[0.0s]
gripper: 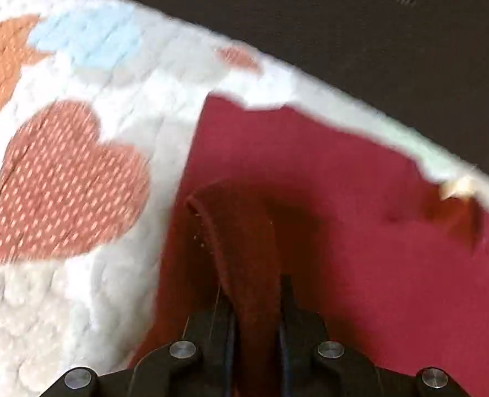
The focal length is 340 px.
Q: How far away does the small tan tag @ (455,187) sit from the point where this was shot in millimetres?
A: 221 millimetres.
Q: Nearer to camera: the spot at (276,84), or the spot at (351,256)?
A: The spot at (351,256).
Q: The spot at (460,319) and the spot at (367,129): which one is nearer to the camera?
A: The spot at (460,319).
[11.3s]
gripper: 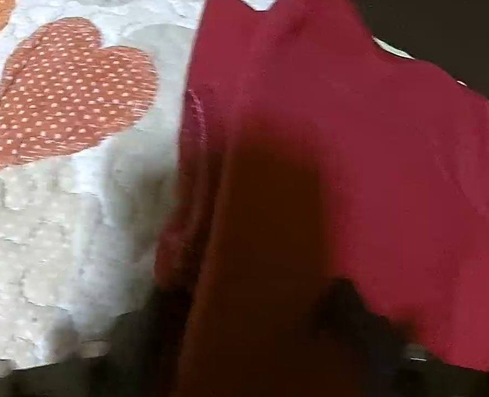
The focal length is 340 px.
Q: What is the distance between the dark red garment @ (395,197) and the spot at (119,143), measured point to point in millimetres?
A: 125 millimetres.
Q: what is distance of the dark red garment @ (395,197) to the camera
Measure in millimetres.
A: 144 millimetres.
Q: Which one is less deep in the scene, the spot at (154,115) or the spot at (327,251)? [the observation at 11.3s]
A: The spot at (327,251).
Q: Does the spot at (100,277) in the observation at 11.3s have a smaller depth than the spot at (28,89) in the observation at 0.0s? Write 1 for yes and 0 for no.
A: 1
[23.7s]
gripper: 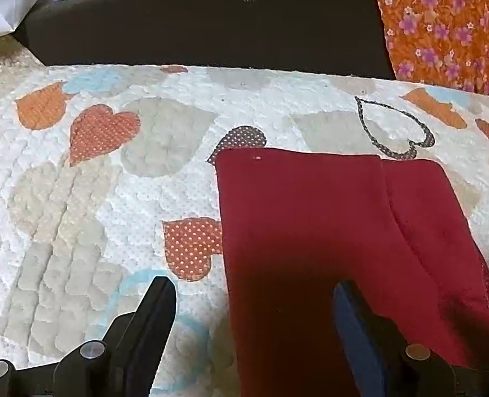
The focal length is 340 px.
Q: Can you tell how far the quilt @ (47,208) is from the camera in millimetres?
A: 278 millimetres.
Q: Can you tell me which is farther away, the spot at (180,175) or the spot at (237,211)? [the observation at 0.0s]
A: The spot at (180,175).
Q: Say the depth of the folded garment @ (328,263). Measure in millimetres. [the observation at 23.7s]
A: 199 millimetres.
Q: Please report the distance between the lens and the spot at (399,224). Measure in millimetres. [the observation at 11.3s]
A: 139 millimetres.
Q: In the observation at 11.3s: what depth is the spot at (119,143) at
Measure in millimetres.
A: 139 millimetres.
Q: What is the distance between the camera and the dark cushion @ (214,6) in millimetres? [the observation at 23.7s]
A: 447 millimetres.
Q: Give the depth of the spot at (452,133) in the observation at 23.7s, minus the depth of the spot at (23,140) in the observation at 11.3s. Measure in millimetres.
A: 278 millimetres.
